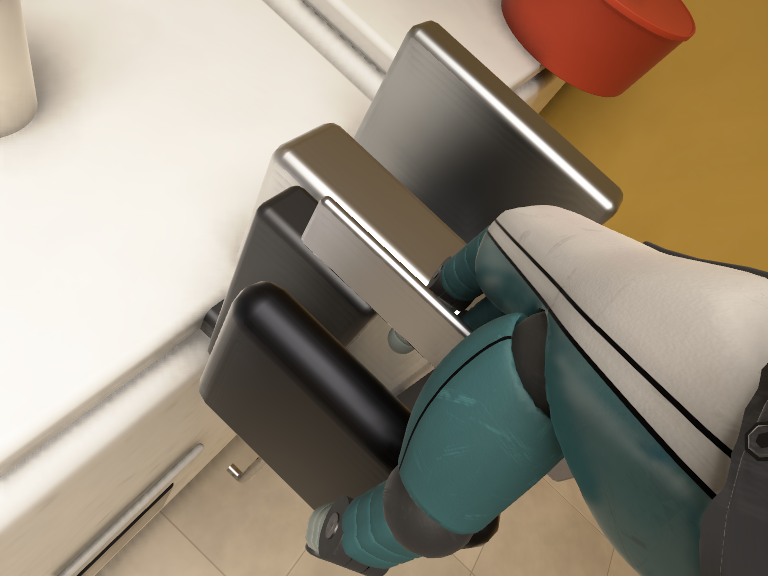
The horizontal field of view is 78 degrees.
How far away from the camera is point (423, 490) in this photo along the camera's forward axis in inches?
3.86

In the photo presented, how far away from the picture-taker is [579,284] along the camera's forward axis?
0.268 feet

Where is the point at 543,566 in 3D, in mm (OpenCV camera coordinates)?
(523, 914, 1552)

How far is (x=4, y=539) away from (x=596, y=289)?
1.187 ft

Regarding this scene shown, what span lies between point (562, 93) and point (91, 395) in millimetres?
1275

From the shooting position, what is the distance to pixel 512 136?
37.1 cm

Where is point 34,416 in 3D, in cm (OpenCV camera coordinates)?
(-19.1, 7.0, 25.9)

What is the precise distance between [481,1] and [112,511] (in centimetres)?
90.7

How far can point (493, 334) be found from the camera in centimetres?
9.2

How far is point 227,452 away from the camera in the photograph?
51.74 inches

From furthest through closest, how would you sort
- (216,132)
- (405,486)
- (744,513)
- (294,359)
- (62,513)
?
1. (216,132)
2. (62,513)
3. (294,359)
4. (405,486)
5. (744,513)

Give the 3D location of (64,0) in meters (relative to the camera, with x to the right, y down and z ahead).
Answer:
(-0.283, -0.255, 0.420)

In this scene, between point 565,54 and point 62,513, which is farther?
point 565,54

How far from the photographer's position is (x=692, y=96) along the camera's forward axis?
3.550 ft

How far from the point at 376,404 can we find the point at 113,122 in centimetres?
35.2

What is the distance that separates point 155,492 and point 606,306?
682mm

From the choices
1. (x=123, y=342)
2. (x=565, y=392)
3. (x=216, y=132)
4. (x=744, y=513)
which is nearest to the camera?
(x=744, y=513)

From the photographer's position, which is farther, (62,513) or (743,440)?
(62,513)

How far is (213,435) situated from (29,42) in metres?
0.625

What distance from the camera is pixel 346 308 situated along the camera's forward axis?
0.203 m

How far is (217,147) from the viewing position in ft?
1.347

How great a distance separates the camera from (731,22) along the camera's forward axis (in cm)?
97.9

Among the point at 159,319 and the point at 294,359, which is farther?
the point at 159,319
